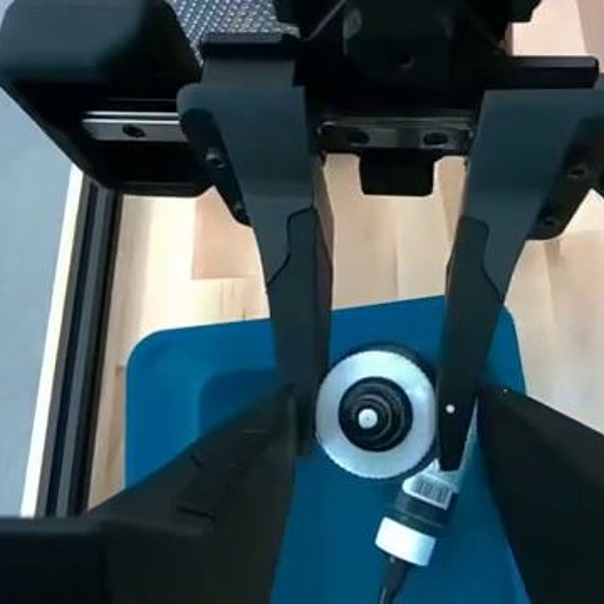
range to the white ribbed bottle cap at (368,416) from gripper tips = 0.7 centimeters
